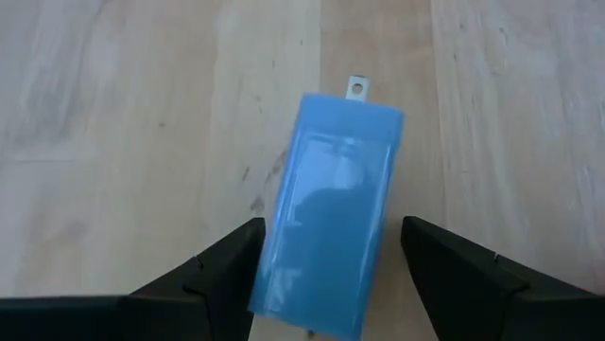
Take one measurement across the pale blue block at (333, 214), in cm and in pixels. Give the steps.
Physical span ~ 2.9 cm
Endpoints: (277, 201), (382, 227)
Apparent span = sqrt((382 - 277)**2 + (227 - 201)**2) = 108 px
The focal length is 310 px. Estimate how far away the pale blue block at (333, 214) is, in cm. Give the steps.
Depth = focal length * physical span / apparent span = 310 * 2.9 / 108 = 8.3 cm
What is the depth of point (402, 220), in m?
0.110
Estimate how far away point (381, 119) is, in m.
0.085
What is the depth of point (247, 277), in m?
0.082
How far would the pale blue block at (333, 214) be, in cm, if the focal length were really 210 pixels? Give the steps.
Depth = focal length * physical span / apparent span = 210 * 2.9 / 108 = 5.6 cm
